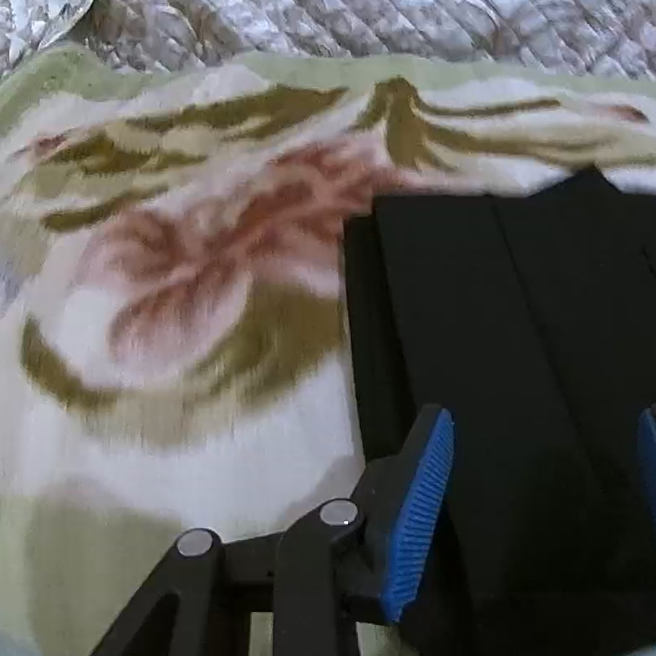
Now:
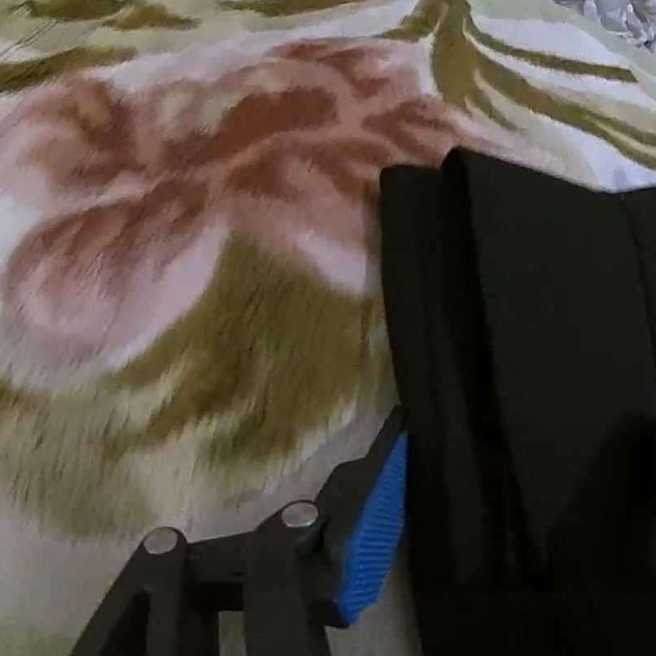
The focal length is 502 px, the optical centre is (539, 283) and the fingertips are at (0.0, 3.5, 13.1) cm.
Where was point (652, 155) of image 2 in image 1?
[578, 159]
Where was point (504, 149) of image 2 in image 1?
[443, 186]
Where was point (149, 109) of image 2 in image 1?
[188, 222]
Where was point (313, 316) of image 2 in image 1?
[306, 312]
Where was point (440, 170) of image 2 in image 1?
[371, 214]
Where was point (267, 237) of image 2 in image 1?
[274, 275]
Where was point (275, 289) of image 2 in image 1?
[282, 302]
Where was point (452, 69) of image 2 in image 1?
[402, 140]
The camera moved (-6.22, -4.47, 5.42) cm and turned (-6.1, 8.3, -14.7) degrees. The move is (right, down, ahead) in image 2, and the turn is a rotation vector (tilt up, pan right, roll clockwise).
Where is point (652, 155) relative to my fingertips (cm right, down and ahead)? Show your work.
Same point in image 1: (578, 159)
Lens distortion: small
With the camera's turn undone = (578, 159) rotated by (6.1, -8.3, 14.7) degrees = (544, 107)
Disparity in x = 544 − 652 = -108 px
Pixels from centre = 544 − 539 = 5 px
Depth = (focal length × move right − pixels from centre × move ahead) / disparity = (502 × (-6.22) − 5 × 5.42) / (-108) = (-3122.44 − 27.1) / (-108) = -3149.54 / (-108) = 29.2 cm
Right of the camera ≈ 6.8 cm
Down from the camera ≈ -7.8 cm
From the fingertips = (right, down, depth) − fingertips = (6.8, -7.8, 29.2) − (0.0, 3.5, 13.1) = (6.8, -11.3, 16.1) cm
Would the fingertips close on that exact spot? no
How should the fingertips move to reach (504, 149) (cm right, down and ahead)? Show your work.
Same point in image 1: (443, 186)
Lens distortion: small
With the camera's turn undone = (443, 186) rotated by (6.1, -8.3, 14.7) degrees = (399, 92)
Disparity in x = 399 − 504 = -105 px
Pixels from centre = 399 − 539 = -140 px
Depth = (focal length × move right − pixels from centre × move ahead) / disparity = (502 × (-6.22) − (-140) × 5.42) / (-105) = (-3122.44 − (-758.8)) / (-105) = -2363.64 / (-105) = 22.5 cm
Right of the camera ≈ -1.6 cm
Down from the camera ≈ -6.2 cm
From the fingertips = (right, down, depth) − fingertips = (-1.6, -6.2, 22.5) − (0.0, 3.5, 13.1) = (-1.6, -9.7, 9.4) cm
Would the fingertips close on that exact spot? no
